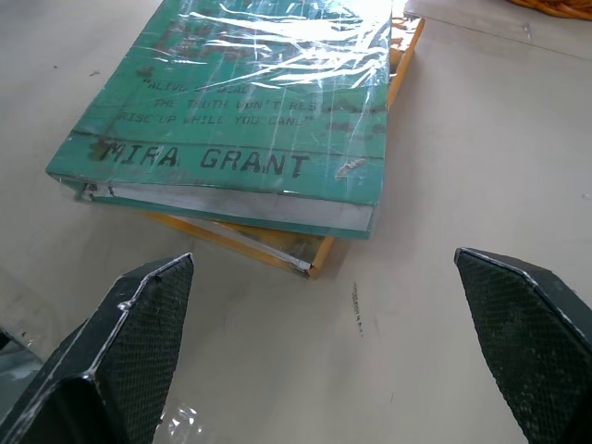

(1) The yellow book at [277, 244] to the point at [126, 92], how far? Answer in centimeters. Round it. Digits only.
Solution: 13
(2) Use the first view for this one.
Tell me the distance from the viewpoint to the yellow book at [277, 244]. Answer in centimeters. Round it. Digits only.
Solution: 19
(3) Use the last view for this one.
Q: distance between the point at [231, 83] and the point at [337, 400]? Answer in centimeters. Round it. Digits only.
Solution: 18
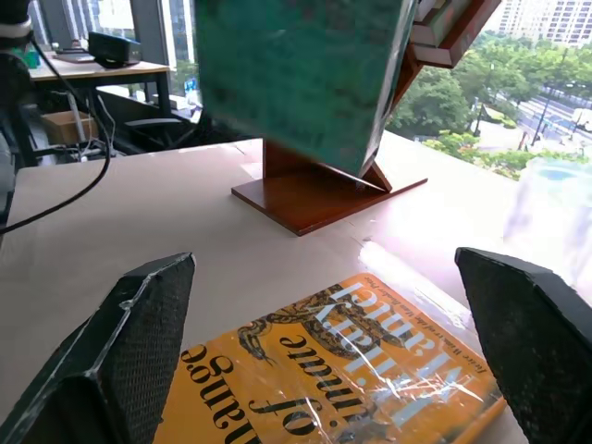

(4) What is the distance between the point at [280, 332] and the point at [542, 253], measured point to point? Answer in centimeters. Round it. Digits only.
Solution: 25
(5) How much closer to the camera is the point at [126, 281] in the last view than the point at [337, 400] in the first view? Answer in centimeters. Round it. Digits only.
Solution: 8
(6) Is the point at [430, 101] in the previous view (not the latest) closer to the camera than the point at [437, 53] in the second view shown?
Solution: yes
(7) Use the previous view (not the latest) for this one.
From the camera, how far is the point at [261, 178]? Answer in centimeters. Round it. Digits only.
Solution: 17
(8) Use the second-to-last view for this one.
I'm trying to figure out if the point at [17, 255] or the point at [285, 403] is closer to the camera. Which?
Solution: point at [285, 403]
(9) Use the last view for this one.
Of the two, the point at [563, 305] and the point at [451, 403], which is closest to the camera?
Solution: point at [563, 305]
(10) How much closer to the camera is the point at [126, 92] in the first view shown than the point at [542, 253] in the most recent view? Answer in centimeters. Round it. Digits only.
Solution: 12
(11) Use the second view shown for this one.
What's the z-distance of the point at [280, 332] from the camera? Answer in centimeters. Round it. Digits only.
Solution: 26
